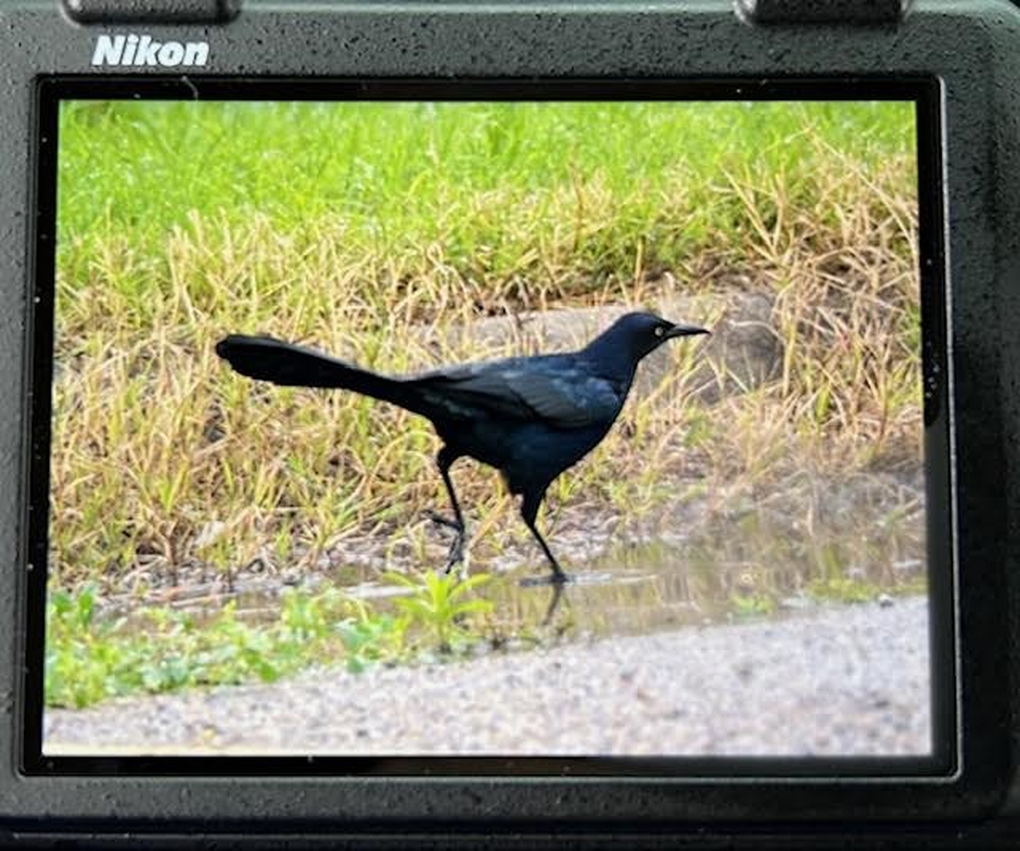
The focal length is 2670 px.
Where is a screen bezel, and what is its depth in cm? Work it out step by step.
Pixel: (531, 765)
Endpoints: (34, 402), (952, 472)
Apparent size = sqrt((952 - 34)^2 + (472 - 402)^2) = 921 px
Actual size ≈ 6.9 cm
Depth = focal length * actual size / apparent size = 2670 * 6.9 / 921 = 20.0 cm
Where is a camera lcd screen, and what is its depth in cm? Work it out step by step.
Pixel: (493, 426)
Endpoints: (34, 413), (945, 439)
Apparent size = sqrt((945 - 34)^2 + (439 - 413)^2) = 911 px
Actual size ≈ 6.8 cm
Depth = focal length * actual size / apparent size = 2670 * 6.8 / 911 = 19.9 cm
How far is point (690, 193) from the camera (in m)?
0.20
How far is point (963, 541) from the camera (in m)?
0.20
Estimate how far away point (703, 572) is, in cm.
19.9
